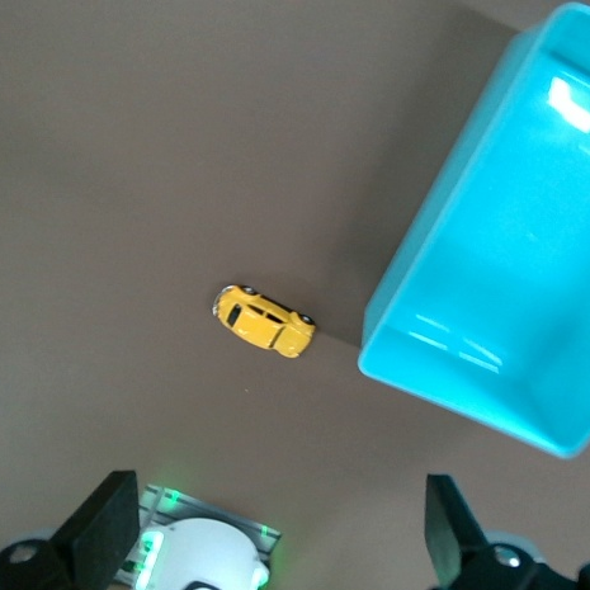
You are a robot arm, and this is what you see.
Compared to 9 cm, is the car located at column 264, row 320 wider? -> no
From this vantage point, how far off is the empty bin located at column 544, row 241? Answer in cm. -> about 49.5 cm
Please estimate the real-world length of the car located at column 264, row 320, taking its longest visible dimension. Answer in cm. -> about 11.0 cm
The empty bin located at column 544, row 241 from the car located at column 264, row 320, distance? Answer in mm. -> about 296 mm
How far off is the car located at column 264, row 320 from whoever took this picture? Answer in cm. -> about 50.5 cm
